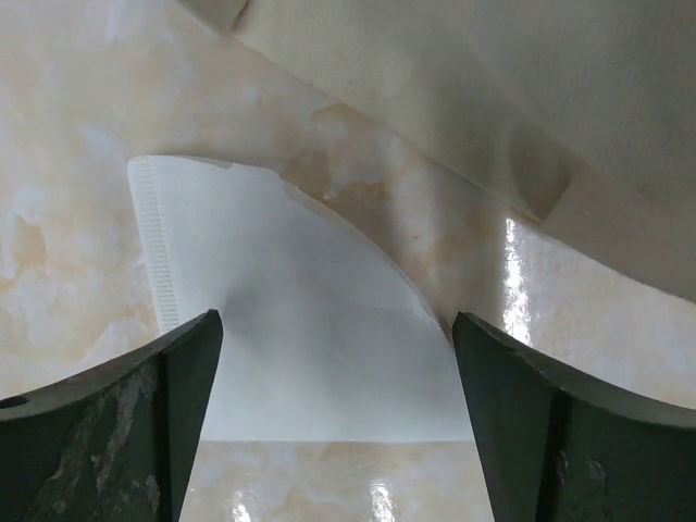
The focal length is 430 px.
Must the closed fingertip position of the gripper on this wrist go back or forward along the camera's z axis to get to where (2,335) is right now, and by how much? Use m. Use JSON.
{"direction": "forward", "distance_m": 0.029}

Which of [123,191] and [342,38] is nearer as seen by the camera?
[342,38]

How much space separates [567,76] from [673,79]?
0.096 feet

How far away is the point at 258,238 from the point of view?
6.07 inches

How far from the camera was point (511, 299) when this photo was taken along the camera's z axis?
147 mm

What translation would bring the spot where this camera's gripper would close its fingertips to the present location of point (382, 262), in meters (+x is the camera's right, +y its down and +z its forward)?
(0.016, -0.021, 0.001)

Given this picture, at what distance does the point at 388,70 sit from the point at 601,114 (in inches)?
2.56

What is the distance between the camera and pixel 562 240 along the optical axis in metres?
0.141

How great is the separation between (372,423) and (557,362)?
85mm

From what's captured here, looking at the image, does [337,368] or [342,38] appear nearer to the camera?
[342,38]

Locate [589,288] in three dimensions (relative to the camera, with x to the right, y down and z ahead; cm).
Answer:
(8.2, 0.8, 14.3)

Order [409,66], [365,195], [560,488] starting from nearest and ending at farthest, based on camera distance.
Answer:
[560,488]
[409,66]
[365,195]

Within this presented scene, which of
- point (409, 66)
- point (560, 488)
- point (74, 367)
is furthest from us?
point (74, 367)

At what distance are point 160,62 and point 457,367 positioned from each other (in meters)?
0.150

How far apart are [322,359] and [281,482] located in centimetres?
6.0

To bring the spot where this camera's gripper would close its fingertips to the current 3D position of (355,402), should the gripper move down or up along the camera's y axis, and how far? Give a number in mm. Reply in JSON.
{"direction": "down", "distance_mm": 33}

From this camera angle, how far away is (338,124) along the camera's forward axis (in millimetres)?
142

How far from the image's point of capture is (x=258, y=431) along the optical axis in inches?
6.78

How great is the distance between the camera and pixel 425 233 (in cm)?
14.6

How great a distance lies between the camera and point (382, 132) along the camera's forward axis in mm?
141

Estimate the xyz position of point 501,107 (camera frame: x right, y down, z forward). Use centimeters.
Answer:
(4.6, -4.7, 12.6)

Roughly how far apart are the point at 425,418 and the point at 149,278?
0.389 feet

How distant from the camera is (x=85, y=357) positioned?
175 mm

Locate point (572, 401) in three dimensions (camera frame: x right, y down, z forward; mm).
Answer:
(40, 25, 76)

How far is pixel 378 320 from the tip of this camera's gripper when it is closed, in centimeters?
1.6

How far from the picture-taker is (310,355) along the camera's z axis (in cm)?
16.2

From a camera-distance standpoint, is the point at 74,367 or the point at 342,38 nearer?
the point at 342,38
